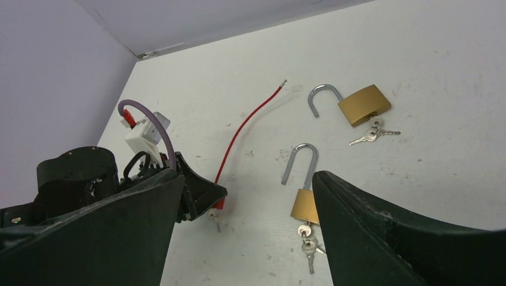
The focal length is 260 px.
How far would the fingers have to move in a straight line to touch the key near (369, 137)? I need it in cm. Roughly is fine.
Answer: The key near (369, 137) is 32 centimetres away.
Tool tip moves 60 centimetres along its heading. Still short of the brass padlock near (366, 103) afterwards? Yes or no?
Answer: no
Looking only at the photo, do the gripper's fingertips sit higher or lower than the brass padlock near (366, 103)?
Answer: In the photo, the gripper's fingertips appear lower than the brass padlock near (366, 103).
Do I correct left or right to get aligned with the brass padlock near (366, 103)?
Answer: It's right for the brass padlock near (366, 103).
